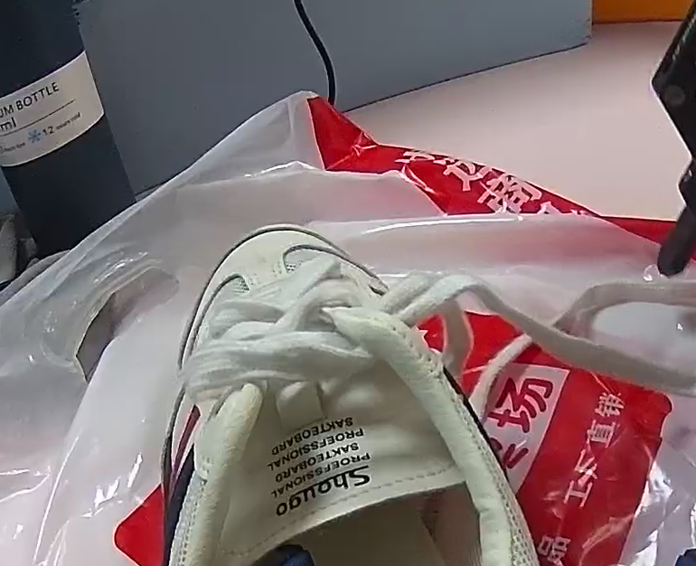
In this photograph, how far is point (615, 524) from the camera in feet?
0.595

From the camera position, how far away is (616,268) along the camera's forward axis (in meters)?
0.271

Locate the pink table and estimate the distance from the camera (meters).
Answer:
[579, 108], 0.428 meters

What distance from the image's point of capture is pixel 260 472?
14.3cm

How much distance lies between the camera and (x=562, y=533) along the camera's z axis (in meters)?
0.185

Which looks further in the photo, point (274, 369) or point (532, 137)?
point (532, 137)

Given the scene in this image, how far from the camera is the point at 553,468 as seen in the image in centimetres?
20.4

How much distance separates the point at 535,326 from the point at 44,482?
206 mm

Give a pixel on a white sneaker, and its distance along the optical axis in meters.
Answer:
(353,496), 0.138 meters

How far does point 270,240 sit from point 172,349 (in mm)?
75

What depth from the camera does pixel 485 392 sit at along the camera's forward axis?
0.234m

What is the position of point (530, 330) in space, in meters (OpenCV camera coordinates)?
(0.063, 0.016, 0.231)

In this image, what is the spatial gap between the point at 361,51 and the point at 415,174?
6.49 inches

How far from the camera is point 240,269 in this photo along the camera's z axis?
24.1 cm

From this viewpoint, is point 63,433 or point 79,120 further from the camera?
point 79,120

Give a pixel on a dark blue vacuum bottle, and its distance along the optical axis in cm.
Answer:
[28,80], 31.2 cm

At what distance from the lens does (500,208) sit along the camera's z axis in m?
0.323

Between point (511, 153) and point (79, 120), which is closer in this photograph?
point (79, 120)

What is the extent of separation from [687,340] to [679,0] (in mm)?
472

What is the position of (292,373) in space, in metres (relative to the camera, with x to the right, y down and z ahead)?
(-0.012, 0.019, 0.148)
